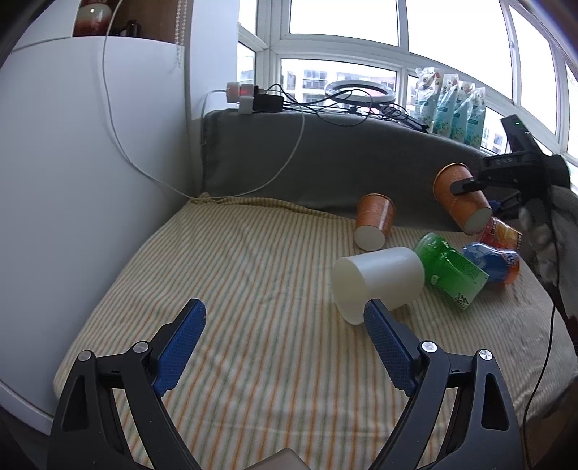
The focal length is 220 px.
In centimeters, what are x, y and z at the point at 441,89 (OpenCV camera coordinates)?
(44.1, -42.2, 39.6)

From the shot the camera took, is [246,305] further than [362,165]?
No

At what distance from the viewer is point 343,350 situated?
0.198 meters

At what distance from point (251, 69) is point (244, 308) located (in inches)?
44.36

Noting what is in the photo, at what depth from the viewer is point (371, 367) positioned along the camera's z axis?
7.03 inches

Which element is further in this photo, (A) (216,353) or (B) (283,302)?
(B) (283,302)

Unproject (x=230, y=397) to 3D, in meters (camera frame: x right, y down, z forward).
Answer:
(-0.047, 0.136, 0.153)

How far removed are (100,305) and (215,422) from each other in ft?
0.717

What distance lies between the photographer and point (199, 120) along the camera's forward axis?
0.437 m

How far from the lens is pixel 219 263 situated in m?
0.303

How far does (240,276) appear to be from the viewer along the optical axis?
0.284m

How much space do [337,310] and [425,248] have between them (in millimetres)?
148

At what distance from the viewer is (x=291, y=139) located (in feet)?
1.361

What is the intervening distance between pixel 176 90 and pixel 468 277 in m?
0.622

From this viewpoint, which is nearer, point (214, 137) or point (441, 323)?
point (441, 323)

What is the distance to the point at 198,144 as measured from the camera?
46.4 cm

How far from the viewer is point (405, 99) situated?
86.7 cm

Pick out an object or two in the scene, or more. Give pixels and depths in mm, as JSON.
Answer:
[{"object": "striped cushion", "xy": [234, 289], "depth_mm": 265}]
